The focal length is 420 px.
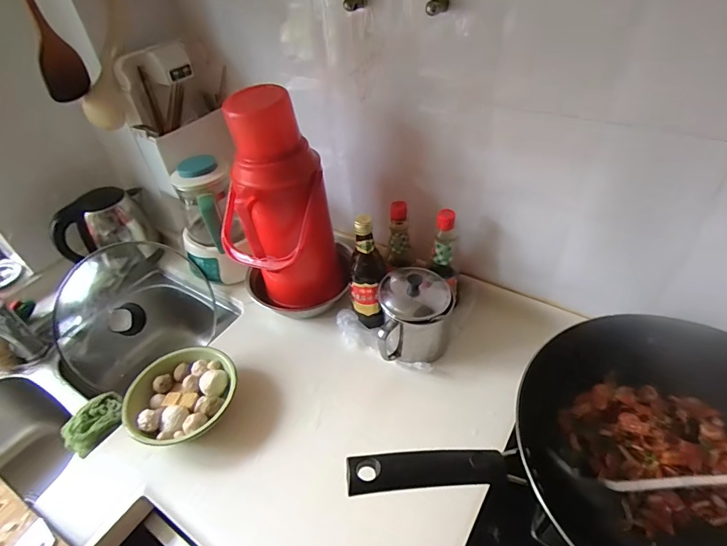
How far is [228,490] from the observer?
24.34 inches

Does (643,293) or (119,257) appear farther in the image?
(119,257)

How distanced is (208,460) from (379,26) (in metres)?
0.720

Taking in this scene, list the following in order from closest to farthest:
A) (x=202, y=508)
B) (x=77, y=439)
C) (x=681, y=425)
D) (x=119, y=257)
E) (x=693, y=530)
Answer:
(x=693, y=530) < (x=681, y=425) < (x=202, y=508) < (x=77, y=439) < (x=119, y=257)

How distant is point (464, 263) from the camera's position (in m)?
0.829

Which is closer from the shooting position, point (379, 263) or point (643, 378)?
point (643, 378)

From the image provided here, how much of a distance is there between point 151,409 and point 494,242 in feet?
2.201

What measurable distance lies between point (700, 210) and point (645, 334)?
0.175m

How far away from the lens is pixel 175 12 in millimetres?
805

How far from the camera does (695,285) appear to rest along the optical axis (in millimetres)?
577

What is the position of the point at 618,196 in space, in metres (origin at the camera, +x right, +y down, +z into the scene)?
(0.369, -0.111, 0.602)

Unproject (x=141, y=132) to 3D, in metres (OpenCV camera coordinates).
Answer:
(-0.443, -0.281, 0.830)

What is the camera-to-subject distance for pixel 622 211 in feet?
1.992

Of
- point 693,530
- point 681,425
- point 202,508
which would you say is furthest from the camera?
point 202,508

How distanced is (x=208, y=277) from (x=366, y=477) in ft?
2.149

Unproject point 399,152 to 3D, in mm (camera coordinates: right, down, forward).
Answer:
(68, -226, 784)

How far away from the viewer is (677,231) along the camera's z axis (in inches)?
22.32

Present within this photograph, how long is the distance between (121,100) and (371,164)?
1.543ft

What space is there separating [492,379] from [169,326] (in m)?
0.754

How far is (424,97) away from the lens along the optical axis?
723mm

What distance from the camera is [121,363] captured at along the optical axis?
3.316 feet

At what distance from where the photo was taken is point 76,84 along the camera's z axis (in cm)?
75.0

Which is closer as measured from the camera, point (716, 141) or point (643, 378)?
point (716, 141)
